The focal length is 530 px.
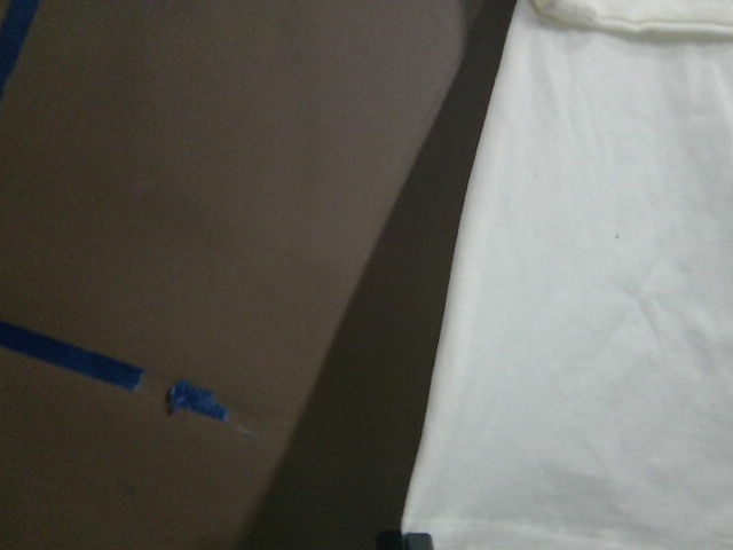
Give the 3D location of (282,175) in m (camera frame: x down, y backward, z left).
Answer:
(-0.043, -0.225, 0.036)

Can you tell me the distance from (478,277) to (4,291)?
19.6 cm

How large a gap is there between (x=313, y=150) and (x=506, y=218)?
0.293ft

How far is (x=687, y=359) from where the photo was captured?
0.829 feet

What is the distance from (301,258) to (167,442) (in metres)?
0.10

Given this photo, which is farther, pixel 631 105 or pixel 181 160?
pixel 631 105

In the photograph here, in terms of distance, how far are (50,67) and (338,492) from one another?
21.4 cm

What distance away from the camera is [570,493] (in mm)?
250

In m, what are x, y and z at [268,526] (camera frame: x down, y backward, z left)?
(0.106, -0.228, 0.042)

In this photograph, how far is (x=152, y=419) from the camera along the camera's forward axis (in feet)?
0.73

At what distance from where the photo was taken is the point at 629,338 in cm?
24.8

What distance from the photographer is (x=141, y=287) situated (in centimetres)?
22.1

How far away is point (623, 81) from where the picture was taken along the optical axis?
0.24 meters

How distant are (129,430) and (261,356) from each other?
6.2 cm

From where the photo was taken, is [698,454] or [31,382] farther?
[698,454]

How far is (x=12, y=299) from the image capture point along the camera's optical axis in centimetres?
21.5

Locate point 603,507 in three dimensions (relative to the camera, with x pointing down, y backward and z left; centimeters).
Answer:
(10.9, -25.4, -11.3)

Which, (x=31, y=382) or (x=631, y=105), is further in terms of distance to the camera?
(x=631, y=105)

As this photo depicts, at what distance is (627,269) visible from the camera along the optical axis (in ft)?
0.81

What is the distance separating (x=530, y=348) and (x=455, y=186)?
0.08 meters

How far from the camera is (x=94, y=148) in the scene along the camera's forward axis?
0.22 m
